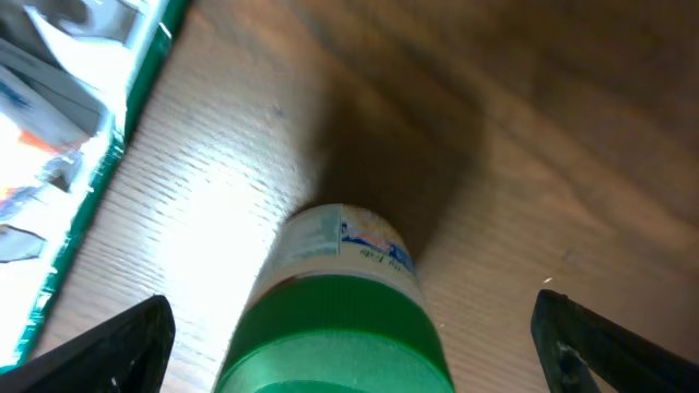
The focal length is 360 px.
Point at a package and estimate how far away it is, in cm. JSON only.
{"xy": [85, 47], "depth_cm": 12.6}
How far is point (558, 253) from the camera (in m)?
0.168
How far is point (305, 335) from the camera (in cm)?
8.1
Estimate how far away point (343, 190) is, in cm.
15.7
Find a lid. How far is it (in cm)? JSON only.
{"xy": [333, 336], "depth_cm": 8.1}
